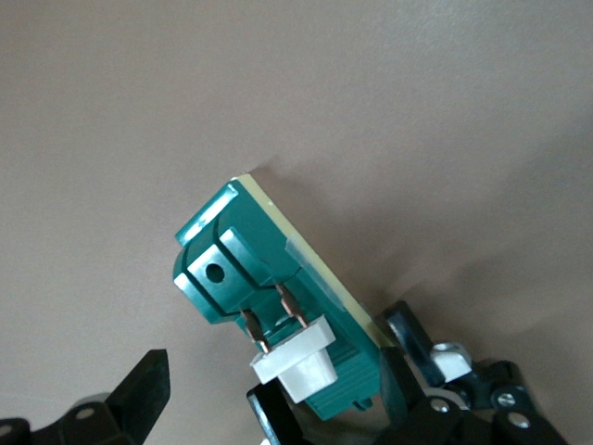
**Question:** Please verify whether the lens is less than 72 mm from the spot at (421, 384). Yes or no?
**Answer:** No

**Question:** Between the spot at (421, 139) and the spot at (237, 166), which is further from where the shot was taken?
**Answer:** spot at (237, 166)

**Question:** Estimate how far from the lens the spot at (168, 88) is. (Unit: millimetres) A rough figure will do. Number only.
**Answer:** 188

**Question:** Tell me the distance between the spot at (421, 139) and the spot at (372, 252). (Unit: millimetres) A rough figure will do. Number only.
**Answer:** 58

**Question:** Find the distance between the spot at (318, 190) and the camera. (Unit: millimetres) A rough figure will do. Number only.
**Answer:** 178

